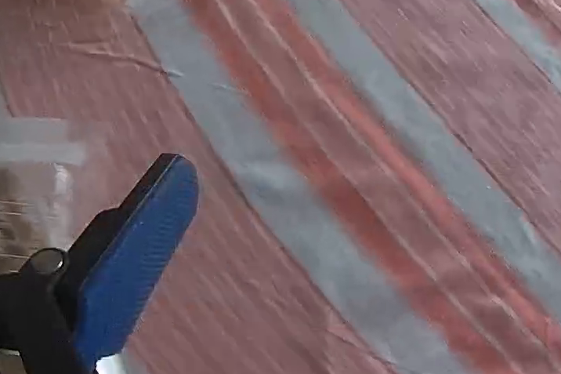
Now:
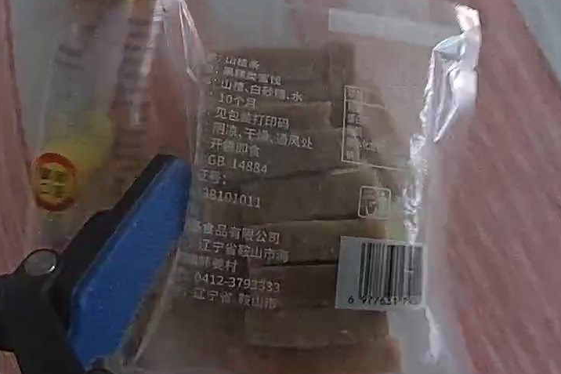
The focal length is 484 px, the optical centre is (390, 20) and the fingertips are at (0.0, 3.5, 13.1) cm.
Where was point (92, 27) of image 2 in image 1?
out of view
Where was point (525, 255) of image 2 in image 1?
[221, 326]
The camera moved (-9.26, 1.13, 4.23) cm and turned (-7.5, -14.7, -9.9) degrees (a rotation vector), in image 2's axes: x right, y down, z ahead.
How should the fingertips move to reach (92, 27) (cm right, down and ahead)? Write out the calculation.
Same point in image 1: out of view, so can't triangulate
Depth ≈ 14.3 cm
Right of the camera ≈ -10.2 cm
Down from the camera ≈ 0.2 cm
From the fingertips = (right, down, depth) − fingertips = (-10.2, 0.2, 14.3) − (0.0, 3.5, 13.1) = (-10.2, -3.3, 1.2) cm
If I closed now, would that point be between the fingertips? no
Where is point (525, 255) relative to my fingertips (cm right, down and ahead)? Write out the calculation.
Same point in image 1: (221, 326)
Lens distortion: too large to triangulate
Depth ≈ 15.2 cm
Right of the camera ≈ 4.8 cm
Down from the camera ≈ 8.3 cm
From the fingertips = (right, down, depth) − fingertips = (4.8, 8.3, 15.2) − (0.0, 3.5, 13.1) = (4.8, 4.8, 2.1) cm
If I closed now, would that point be between the fingertips? no
